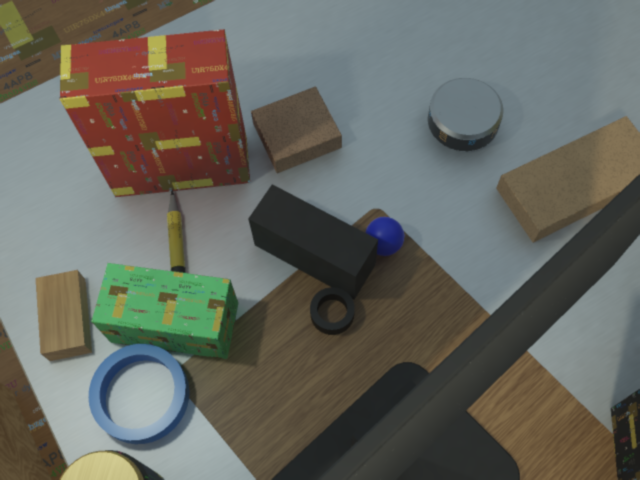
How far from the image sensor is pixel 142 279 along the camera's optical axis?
80.2 cm

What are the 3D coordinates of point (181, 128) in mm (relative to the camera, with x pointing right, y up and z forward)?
(-140, 113, 806)

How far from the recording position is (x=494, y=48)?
997mm

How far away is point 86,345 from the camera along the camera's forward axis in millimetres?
831

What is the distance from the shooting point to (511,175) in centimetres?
88.7

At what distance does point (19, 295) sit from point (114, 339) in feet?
0.43

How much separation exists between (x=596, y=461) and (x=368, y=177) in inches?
15.34

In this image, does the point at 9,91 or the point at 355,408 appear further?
the point at 9,91

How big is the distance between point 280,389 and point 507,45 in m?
0.51

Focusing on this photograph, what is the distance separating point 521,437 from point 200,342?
1.105 ft

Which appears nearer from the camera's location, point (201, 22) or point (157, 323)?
point (157, 323)

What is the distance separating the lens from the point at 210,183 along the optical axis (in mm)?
918

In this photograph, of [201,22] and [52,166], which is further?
[201,22]

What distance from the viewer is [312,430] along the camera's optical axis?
0.81 meters

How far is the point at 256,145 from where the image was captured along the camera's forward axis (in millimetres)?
948

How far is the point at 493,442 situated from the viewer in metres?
0.79

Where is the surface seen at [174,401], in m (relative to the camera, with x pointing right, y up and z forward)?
(-0.146, -0.162, 0.802)
